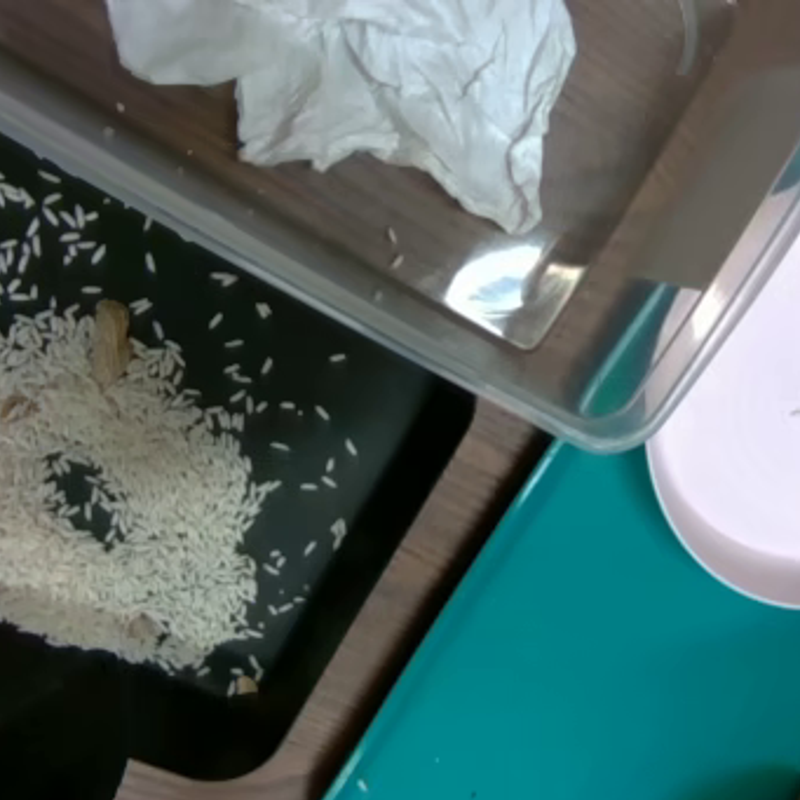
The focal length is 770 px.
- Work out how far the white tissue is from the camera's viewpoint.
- ~10.6in
